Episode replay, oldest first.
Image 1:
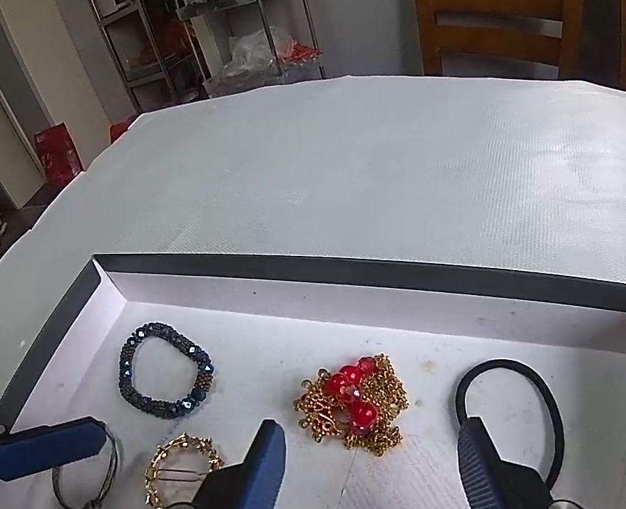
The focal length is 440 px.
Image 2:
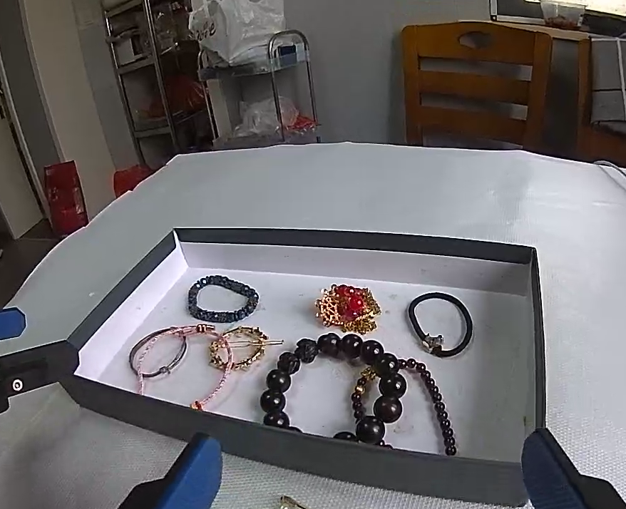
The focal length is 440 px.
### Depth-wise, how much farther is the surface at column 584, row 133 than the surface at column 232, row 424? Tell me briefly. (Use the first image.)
I'd say 10.0 centimetres.

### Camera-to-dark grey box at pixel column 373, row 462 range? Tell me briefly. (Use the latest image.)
It's about 17.1 centimetres away.

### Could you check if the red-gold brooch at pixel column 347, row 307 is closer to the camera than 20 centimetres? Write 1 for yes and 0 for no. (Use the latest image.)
0

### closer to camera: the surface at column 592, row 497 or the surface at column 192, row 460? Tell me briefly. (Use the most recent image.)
The nearer one is the surface at column 592, row 497.

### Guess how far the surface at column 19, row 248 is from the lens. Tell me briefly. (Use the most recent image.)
About 263.0 centimetres.

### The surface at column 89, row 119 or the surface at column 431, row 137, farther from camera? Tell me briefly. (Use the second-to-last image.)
That's the surface at column 89, row 119.

